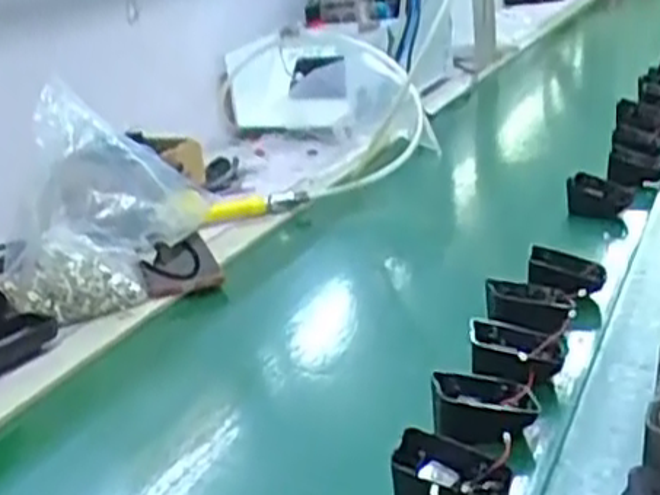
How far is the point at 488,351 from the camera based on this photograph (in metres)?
0.645

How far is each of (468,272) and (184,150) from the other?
1.363 feet

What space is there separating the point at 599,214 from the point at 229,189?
0.489 metres

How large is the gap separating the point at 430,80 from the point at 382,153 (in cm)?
63.0

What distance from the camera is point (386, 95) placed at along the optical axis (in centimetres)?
137.8

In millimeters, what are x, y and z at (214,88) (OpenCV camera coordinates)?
(-192, -266, 1496)

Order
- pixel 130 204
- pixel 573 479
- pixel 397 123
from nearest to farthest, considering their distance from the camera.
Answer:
pixel 573 479, pixel 130 204, pixel 397 123

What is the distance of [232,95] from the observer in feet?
4.889

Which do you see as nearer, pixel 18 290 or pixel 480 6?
pixel 18 290

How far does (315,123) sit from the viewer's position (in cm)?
150.1

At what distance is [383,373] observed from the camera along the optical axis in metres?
1.169

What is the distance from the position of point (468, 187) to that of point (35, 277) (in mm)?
859

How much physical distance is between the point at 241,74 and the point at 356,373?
0.577 metres

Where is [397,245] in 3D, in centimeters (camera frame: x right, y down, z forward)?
(9.0, -0.3, 120.7)

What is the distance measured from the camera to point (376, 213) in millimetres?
1169

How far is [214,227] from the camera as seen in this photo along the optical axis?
1107 mm

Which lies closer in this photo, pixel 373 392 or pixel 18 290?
pixel 18 290

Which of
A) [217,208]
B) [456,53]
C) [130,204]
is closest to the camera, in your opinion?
[130,204]

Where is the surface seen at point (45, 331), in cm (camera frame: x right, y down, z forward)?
(-25.0, 7.4, 78.9)

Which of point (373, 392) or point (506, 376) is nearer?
point (506, 376)

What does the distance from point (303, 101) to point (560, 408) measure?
3.142ft

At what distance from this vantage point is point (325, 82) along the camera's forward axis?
1.477 m

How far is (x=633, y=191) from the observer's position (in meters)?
1.036
